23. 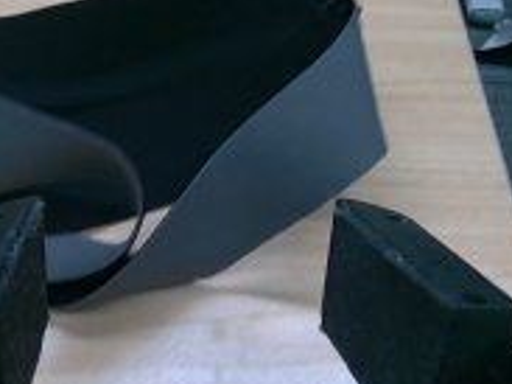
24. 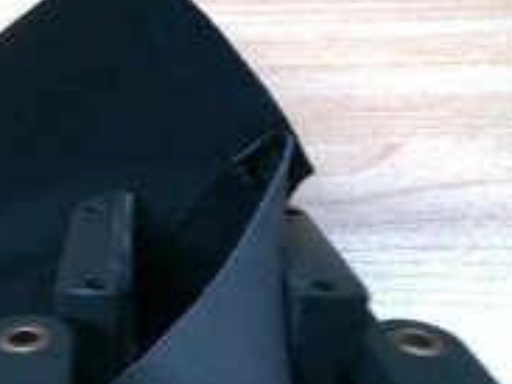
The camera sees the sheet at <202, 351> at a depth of 7.2 centimetres.
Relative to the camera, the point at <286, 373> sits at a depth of 7.8 centimetres.
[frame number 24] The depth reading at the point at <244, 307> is 7.6 centimetres.
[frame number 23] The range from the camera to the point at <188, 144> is 21.8 centimetres.
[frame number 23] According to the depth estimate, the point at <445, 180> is 21.7 centimetres from the camera.
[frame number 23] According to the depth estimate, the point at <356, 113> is 16.8 centimetres from the camera.
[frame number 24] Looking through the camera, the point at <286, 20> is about 17.9 centimetres away.
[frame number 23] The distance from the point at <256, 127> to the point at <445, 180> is 8.6 centimetres.
